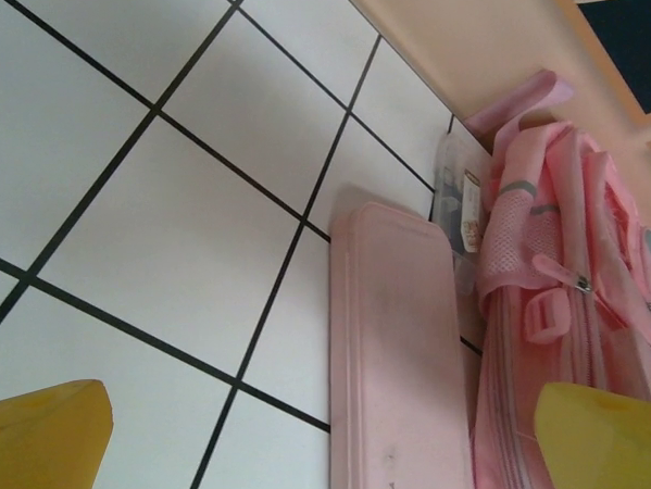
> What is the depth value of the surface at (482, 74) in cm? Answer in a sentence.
That's 39 centimeters.
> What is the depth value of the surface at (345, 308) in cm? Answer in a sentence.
That's 24 centimeters.
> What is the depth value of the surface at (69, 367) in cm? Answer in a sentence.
That's 16 centimeters.
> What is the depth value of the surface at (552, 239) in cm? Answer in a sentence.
That's 33 centimeters.
